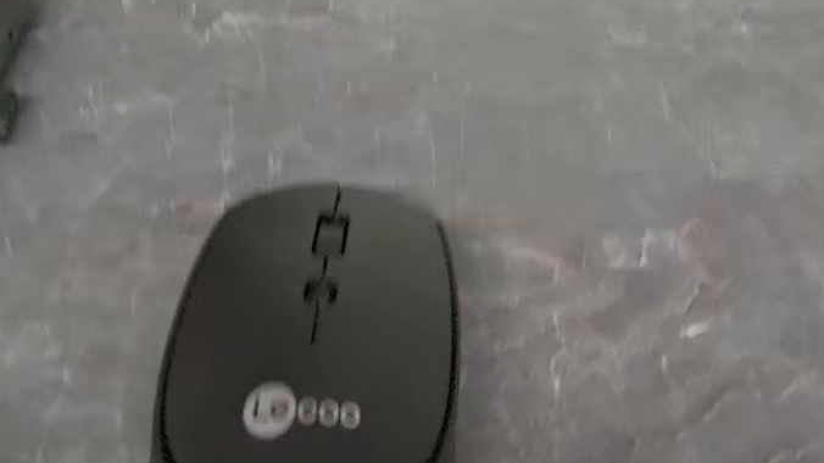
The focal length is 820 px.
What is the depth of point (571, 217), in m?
0.22
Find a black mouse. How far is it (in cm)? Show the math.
Position in the image: (305, 396)
Edges: (156, 406), (452, 425)
Span in pixels = sqrt((452 - 156)**2 + (425 - 406)**2) = 297 px
Actual span ~ 5.5 cm
Depth = focal length * actual span / span in pixels = 820 * 5.5 / 297 = 15.2 cm
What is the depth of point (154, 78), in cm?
23.3
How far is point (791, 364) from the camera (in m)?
0.20
